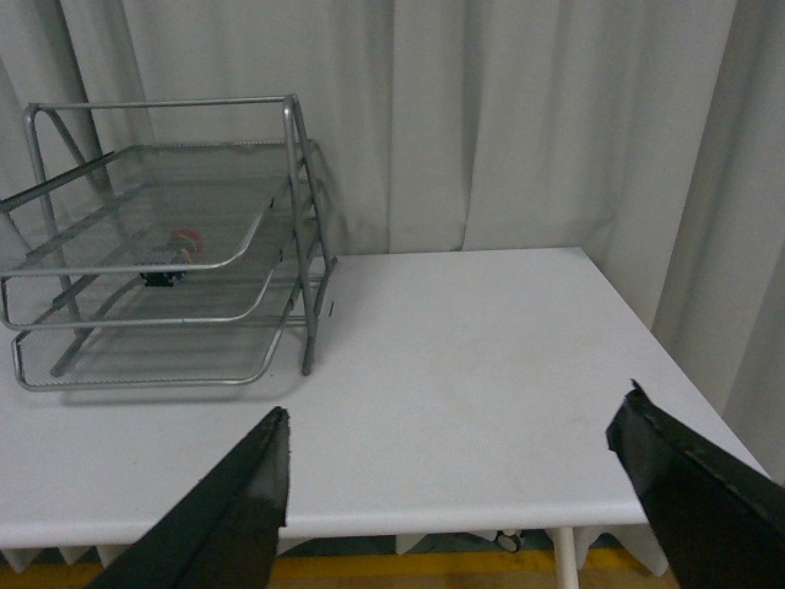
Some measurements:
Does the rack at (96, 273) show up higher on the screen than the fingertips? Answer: yes
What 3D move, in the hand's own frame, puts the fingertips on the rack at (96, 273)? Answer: left: 244 millimeters; down: 104 millimeters; forward: 266 millimeters
